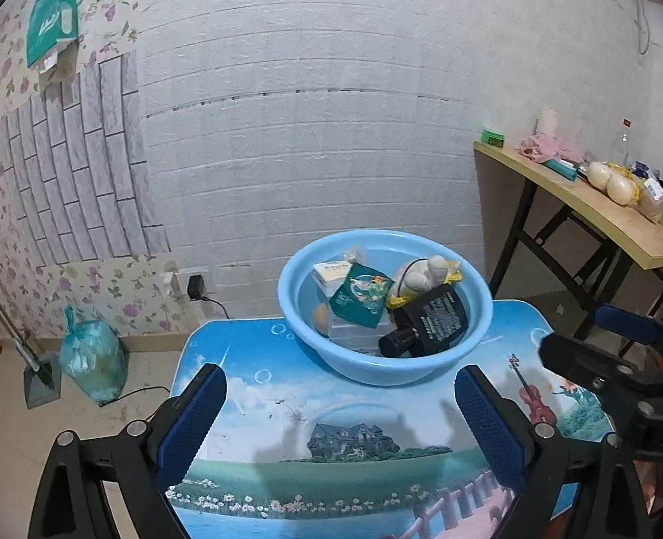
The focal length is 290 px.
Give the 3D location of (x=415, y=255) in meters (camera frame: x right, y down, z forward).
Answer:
(0.127, -0.023, 0.428)

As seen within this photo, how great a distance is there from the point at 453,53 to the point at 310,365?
30.95 inches

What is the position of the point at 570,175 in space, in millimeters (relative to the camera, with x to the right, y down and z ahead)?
(572, -237, 500)

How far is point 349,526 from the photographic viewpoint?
7.43 inches

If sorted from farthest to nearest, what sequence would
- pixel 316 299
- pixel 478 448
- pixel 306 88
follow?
pixel 306 88 → pixel 316 299 → pixel 478 448

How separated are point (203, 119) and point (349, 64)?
366 millimetres

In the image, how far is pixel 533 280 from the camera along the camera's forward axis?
43.24 inches

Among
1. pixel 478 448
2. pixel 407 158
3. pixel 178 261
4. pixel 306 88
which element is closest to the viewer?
pixel 478 448

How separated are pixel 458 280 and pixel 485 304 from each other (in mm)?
48

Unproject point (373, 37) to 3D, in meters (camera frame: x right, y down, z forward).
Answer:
(0.094, -0.550, 0.523)

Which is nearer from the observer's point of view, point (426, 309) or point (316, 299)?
point (426, 309)

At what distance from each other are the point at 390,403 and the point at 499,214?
2.722 ft

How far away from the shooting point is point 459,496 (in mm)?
203

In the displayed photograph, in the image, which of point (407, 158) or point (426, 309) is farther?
point (407, 158)

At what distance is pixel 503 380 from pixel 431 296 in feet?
0.562

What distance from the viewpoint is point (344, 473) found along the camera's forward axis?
0.237 metres

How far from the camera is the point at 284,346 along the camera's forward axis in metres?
0.379

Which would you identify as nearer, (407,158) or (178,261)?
(407,158)

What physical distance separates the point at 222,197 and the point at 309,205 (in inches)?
9.24

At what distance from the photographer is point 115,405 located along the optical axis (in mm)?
781

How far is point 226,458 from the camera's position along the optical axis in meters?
0.245

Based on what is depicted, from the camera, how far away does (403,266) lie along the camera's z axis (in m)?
0.434

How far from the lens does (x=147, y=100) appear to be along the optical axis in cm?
51.7
